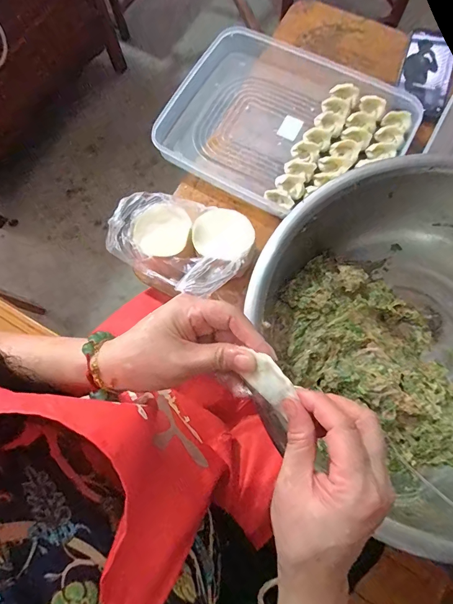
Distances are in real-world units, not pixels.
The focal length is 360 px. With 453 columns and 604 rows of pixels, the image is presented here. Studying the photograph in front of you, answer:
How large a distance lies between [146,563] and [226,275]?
28.6cm

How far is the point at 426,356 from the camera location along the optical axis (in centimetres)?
46.9

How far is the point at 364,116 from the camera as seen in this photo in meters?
0.546

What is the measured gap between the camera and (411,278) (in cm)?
50.7

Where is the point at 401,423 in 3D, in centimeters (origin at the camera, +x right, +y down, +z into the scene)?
(20.6, 14.2, 42.5)

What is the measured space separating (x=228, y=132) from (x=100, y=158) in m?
0.751

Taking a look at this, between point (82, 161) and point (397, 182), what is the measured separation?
1050 mm

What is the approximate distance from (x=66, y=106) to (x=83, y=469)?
1321 millimetres

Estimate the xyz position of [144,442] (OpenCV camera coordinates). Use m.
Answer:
(-0.054, 0.093, 0.240)

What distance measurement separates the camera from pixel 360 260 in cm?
49.8

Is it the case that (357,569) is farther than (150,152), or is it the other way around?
(150,152)

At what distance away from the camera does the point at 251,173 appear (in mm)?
551

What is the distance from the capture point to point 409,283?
0.510 metres

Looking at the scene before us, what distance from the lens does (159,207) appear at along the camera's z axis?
0.459 m

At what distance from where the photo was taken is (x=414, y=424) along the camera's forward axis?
42.3 centimetres

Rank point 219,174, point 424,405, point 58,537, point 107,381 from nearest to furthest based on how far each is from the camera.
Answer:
1. point 58,537
2. point 107,381
3. point 424,405
4. point 219,174

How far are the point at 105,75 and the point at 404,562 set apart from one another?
4.937ft

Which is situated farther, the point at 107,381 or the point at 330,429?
the point at 107,381

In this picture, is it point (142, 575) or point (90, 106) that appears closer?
point (142, 575)

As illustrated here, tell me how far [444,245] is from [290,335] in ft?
0.808

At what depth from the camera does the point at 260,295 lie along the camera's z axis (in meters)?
0.377

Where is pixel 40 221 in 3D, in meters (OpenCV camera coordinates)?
(-0.594, -0.259, 1.160)

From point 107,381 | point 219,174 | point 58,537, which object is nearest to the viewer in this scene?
point 58,537
